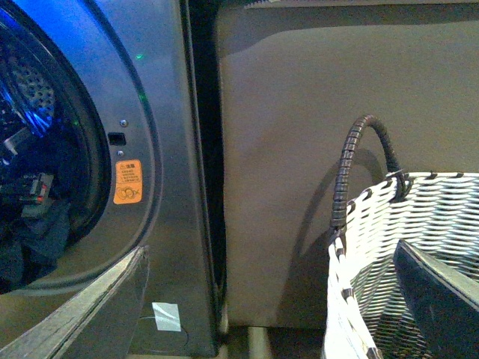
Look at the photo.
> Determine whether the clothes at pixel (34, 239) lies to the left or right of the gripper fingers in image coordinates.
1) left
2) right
1
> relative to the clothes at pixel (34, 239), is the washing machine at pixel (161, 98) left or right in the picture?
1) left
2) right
2
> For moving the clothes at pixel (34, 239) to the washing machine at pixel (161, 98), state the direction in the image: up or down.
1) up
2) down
1
